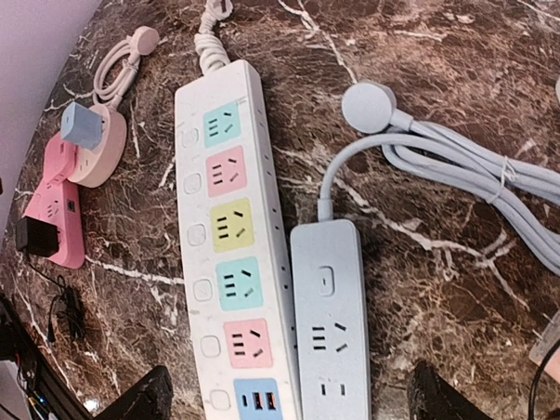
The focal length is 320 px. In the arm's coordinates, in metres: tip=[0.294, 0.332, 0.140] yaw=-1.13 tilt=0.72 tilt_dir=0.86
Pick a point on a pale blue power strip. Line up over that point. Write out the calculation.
Pale blue power strip: pixel (330, 316)
Going straight down, the gripper lands at: (345, 338)
Offset right in the picture ≈ -0.009 m
Offset up in the picture ≈ 0.013 m
Picture right, in the arm's axes = (cos(yaw), sin(yaw)) = (cos(-1.13), sin(-1.13)) = (0.427, -0.904)
Picture up, in the arm's axes = (-sin(yaw), cos(yaw)) = (0.904, 0.427)
Move = offset right × picture right + offset up × picture up = -0.009 × (0.427, -0.904) + 0.013 × (0.904, 0.427) = (0.008, 0.014) m
Goal = tip + move = (0.294, 0.332) + (0.008, 0.014) = (0.302, 0.346) m
Distance to move = √(0.008² + 0.014²) = 0.016 m
Lined up already (within 0.02 m)? 0.016 < 0.02, so yes
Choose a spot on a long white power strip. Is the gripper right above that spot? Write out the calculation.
Long white power strip: pixel (227, 251)
Going straight down, the gripper lands at: (345, 338)
Offset right in the picture ≈ -0.081 m
Offset up in the picture ≈ 0.057 m
Picture right, in the arm's axes = (cos(yaw), sin(yaw)) = (cos(-1.13), sin(-1.13)) = (0.427, -0.904)
Picture up, in the arm's axes = (-sin(yaw), cos(yaw)) = (0.904, 0.427)
Move = offset right × picture right + offset up × picture up = -0.081 × (0.427, -0.904) + 0.057 × (0.904, 0.427) = (0.017, 0.098) m
Goal = tip + move = (0.294, 0.332) + (0.017, 0.098) = (0.311, 0.430) m
Distance to move = √(0.017² + 0.098²) = 0.099 m
Lined up (within 0.02 m)? 0.099 ≥ 0.02, so no
